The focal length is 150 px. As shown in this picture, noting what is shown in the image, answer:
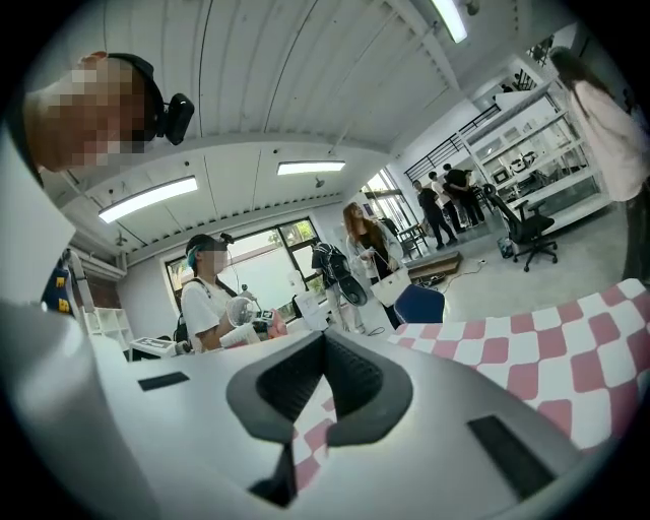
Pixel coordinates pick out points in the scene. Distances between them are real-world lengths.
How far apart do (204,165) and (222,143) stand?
497mm

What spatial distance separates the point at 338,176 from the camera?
3376mm

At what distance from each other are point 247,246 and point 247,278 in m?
0.738

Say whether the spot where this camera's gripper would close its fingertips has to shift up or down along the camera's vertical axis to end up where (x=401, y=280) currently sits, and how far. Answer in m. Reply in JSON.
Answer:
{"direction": "down", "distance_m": 0.165}

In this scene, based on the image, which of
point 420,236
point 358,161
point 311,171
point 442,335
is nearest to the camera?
point 442,335

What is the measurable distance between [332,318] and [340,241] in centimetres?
171.8

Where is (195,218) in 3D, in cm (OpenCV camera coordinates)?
(-237.4, -69.5, 227.7)

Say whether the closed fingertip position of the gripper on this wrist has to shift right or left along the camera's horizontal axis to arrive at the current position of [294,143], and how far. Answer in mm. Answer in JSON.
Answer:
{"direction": "left", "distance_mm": 394}

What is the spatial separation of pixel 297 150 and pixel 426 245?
13.683 feet

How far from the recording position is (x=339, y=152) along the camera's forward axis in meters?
2.519

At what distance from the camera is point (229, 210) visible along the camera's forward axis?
2.658m

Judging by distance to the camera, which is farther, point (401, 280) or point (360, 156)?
point (360, 156)

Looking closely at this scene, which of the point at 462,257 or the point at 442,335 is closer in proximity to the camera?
the point at 442,335

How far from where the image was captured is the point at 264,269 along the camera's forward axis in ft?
10.826

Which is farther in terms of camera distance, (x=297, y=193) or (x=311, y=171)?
(x=297, y=193)

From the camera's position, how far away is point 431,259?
3.007m

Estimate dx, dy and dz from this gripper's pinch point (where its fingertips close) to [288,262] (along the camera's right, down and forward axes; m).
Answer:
(-0.853, 0.084, 3.478)

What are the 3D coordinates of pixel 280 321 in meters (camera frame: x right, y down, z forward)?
(-0.778, 1.137, 2.520)

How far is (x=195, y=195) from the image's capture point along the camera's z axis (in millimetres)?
1817

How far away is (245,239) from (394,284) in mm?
3202

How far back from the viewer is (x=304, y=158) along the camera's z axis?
2.314m

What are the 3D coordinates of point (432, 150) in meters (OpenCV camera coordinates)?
(5.019, -4.978, 5.474)

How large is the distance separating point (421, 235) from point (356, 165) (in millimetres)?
2730

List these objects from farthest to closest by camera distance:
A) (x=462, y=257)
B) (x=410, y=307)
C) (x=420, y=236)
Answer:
(x=420, y=236) → (x=462, y=257) → (x=410, y=307)

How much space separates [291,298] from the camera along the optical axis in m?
3.401

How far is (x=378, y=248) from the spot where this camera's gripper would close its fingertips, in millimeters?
1400

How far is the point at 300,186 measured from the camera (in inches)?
122.13
